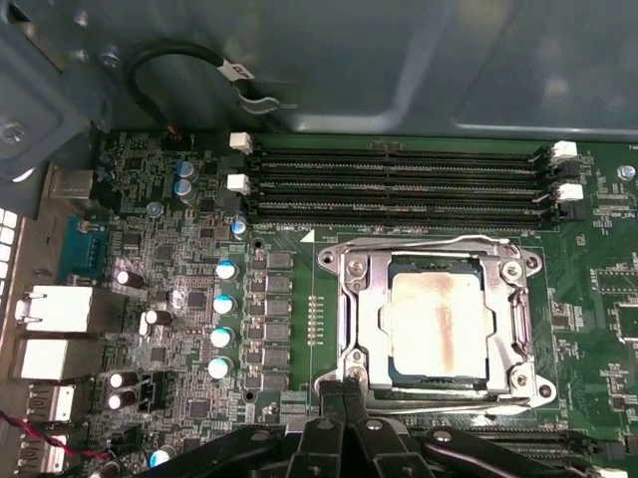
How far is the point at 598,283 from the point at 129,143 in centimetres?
23.2

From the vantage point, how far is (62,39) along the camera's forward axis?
0.12 m

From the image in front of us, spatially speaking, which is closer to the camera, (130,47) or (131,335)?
(130,47)

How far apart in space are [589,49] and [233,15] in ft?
0.41

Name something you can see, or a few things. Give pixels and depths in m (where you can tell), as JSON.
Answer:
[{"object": "thin wire lever", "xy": [436, 242]}, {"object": "silver cpu cover", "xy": [364, 300], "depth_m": 0.171}]

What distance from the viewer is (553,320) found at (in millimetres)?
176

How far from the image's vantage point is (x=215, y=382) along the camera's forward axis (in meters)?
0.17

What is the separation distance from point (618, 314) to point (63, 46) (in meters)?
0.24

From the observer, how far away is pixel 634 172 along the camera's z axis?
193 mm

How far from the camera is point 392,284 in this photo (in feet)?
0.57

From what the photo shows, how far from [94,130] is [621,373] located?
10.42 inches

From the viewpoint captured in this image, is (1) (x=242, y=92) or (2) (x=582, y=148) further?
(2) (x=582, y=148)

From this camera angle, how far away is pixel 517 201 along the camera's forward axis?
185 millimetres

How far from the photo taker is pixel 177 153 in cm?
19.2

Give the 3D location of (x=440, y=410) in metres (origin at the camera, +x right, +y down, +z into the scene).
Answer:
(0.051, 0.070, 0.164)

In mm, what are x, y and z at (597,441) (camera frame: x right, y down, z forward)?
(108, 77, 151)

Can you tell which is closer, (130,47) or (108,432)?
(130,47)

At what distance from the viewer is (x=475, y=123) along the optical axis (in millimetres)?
187
